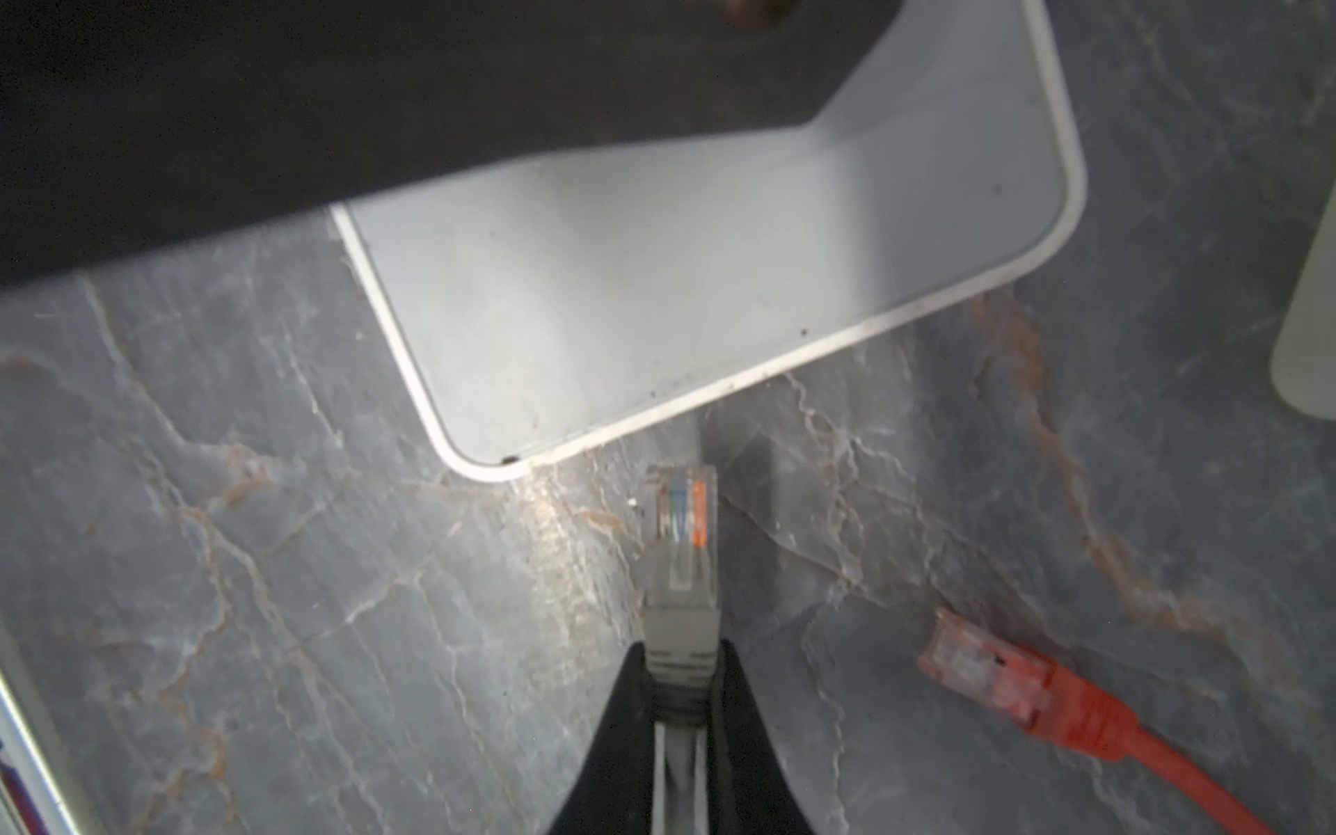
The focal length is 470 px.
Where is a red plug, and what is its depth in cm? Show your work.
Location: (1064, 711)
Opposite edges: (1088, 754), (1116, 699)
Apparent size = √((1116 - 1088)² + (754 - 699)²) = 62 px
Actual size ≈ 1.1 cm
Distance = focal length · actual size / apparent size = 470 · 1.1 / 62 = 8.3 cm
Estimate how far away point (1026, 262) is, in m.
0.087
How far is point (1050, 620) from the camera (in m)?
0.097
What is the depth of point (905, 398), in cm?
9.2
